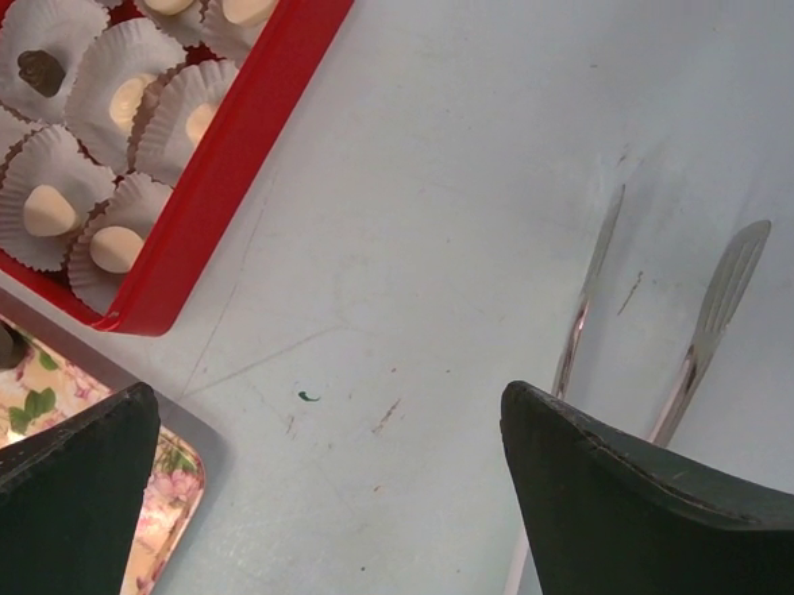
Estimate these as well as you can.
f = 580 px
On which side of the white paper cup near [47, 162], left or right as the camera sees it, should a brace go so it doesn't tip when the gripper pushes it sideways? left
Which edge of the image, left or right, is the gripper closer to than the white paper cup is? right
